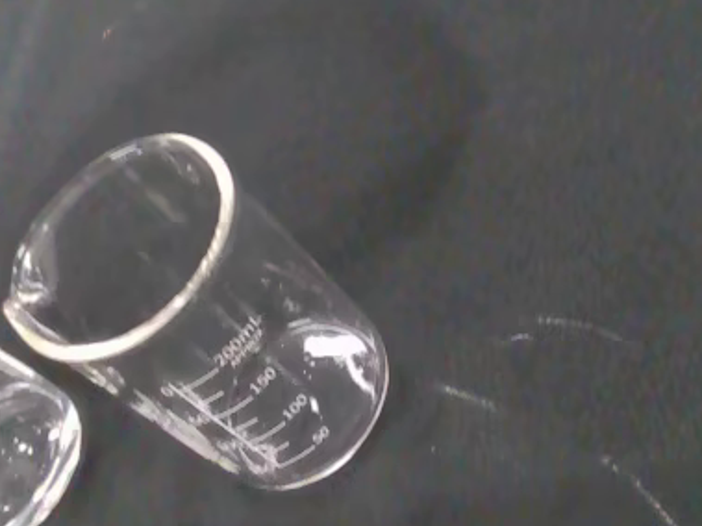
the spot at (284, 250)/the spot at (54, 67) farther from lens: the spot at (54, 67)
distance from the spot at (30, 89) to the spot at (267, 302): 27.9 centimetres
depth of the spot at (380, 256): 37.5 centimetres
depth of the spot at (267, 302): 29.6 centimetres
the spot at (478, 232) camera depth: 36.1 centimetres
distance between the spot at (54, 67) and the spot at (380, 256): 23.0 centimetres
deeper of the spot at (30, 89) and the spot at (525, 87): the spot at (30, 89)
